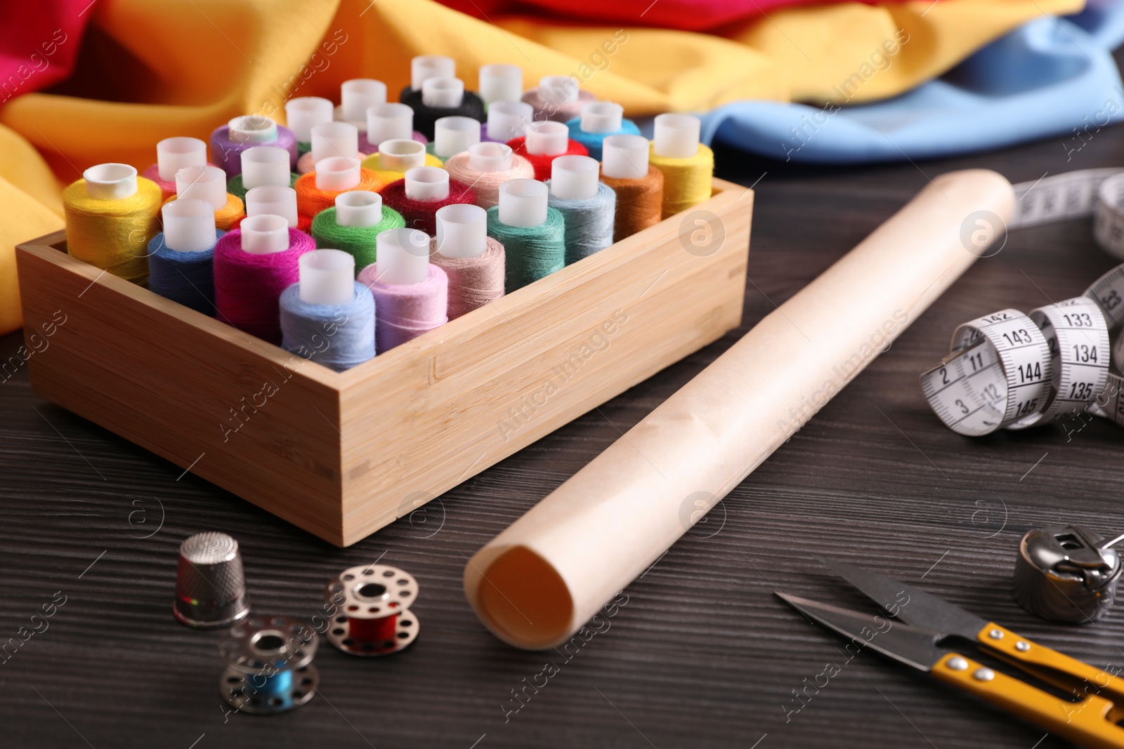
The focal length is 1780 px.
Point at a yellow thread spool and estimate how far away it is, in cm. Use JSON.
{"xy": [112, 220], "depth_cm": 54.9}
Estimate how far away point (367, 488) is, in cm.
52.3
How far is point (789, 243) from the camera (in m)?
0.73
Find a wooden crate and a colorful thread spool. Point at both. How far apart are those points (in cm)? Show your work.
Wooden crate: pixel (393, 393), depth ≈ 51.8 cm
Colorful thread spool: pixel (256, 273), depth ≈ 52.7 cm
Offset across the image ≈ 5.5 cm
Depth offset = 52.7 − 51.8 = 0.9 cm
Distance = √(offset across the image² + depth offset²) = √(5.5² + 0.9²) = 5.6 cm
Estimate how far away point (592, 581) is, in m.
0.48
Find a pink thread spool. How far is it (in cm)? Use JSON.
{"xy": [404, 288], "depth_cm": 53.0}
